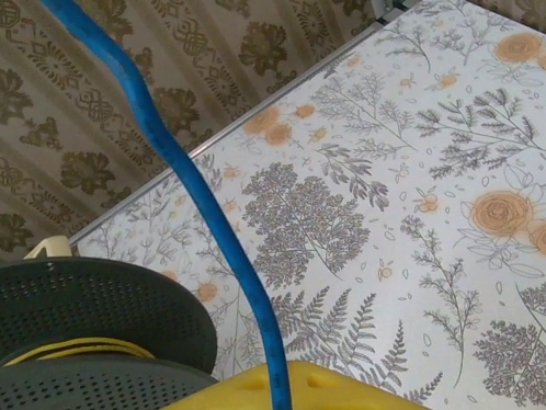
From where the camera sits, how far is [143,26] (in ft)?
1.60

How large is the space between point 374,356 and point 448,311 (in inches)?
2.34

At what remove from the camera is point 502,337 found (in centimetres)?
26.2

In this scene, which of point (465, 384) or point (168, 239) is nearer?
point (465, 384)

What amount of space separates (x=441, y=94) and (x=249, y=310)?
0.27 metres

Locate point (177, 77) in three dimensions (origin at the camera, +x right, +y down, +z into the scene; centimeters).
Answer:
(-11.9, -15.8, 53.8)

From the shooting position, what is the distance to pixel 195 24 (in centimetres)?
50.9

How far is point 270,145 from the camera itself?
46.6cm

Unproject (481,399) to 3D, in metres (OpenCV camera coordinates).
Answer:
(0.125, 0.117, 0.248)

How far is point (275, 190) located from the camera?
424 millimetres

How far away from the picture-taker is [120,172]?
590 millimetres

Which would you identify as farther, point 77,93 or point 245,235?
point 77,93

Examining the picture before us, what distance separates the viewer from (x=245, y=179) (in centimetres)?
45.2

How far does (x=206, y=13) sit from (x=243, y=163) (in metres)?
0.19

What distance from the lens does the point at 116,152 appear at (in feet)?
1.87

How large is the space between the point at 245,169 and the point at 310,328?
20.0 cm

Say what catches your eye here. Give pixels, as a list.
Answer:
- blue cable (215, 220)

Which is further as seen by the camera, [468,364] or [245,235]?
[245,235]
